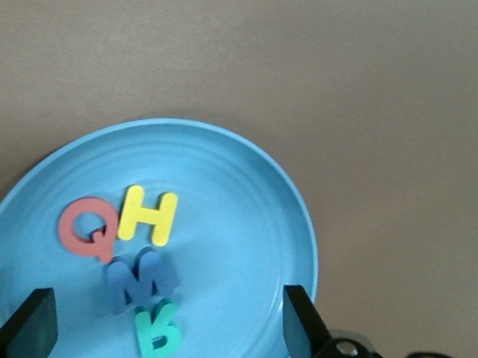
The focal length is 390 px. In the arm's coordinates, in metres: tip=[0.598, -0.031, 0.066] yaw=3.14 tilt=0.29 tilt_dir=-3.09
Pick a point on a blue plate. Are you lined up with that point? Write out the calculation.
Blue plate: pixel (240, 243)
Where the gripper would land: (144, 242)
Error right in the image ~ 0.061 m
Error up in the image ~ -0.008 m
Image right, in the arm's axes = (cos(yaw), sin(yaw)) = (cos(3.14), sin(3.14)) = (-1.000, 0.002)
Image up, in the arm's axes = (-sin(yaw), cos(yaw)) = (-0.002, -1.000)
Move = error right * image right + error up * image up = 0.061 * (-1.000, 0.002) + (-0.008) * (-0.002, -1.000) = (-0.061, 0.008) m
Goal = tip + move = (0.598, -0.031) + (-0.061, 0.008) = (0.537, -0.023) m
Distance to move = sqrt((-0.061)**2 + 0.008**2) = 0.062 m
Lined up (within 0.02 m)? 0.062 >= 0.02, so no
